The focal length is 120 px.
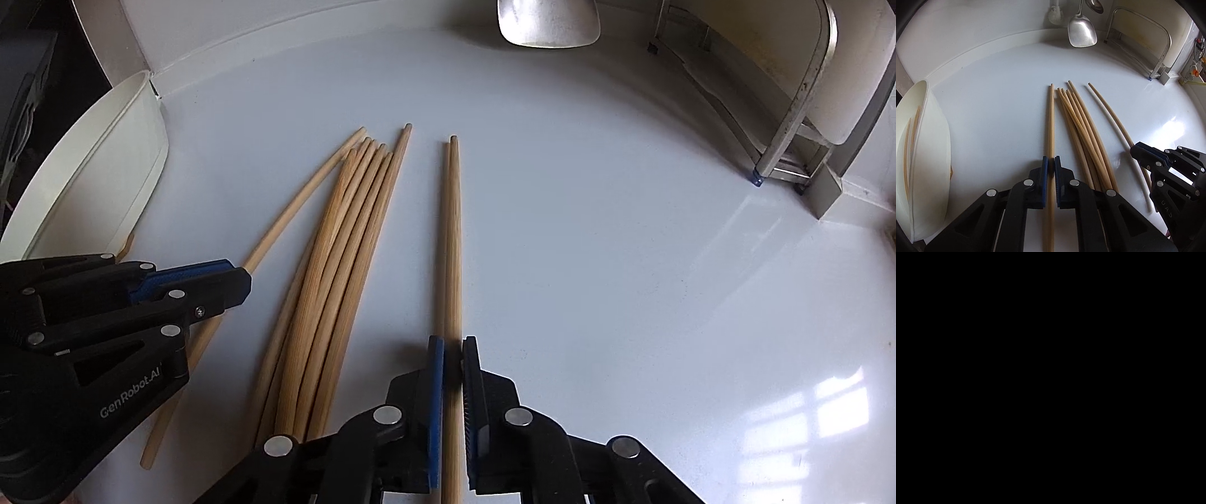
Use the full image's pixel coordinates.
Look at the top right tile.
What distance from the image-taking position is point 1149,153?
95 millimetres

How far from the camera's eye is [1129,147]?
140 millimetres

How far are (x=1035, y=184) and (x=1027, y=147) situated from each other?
0.065 m

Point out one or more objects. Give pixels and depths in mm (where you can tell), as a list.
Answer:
- white plastic holder (934, 135)
- steel ladle (1096, 6)
- steel spatula (1081, 33): 214 mm
- white brush (1055, 15)
- pale bamboo chopstick (1051, 120): 150 mm
- metal rack (1161, 50)

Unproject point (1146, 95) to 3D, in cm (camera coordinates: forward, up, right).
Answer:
(19.3, 7.6, 21.1)

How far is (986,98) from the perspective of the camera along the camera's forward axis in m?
0.172

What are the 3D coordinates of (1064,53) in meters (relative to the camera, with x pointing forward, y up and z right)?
(0.241, 0.181, 0.031)

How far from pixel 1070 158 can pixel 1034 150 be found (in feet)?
0.140

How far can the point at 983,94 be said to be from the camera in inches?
6.94

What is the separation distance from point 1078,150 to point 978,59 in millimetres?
334

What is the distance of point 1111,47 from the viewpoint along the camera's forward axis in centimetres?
29.7

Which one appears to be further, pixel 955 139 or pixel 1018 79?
pixel 1018 79

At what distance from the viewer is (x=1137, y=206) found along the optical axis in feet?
0.332

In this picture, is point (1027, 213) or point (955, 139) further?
point (955, 139)

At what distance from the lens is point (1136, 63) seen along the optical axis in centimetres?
23.7

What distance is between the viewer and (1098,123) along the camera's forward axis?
0.155 metres

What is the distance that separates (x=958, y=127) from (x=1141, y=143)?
26.4 centimetres

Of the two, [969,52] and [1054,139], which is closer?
[1054,139]
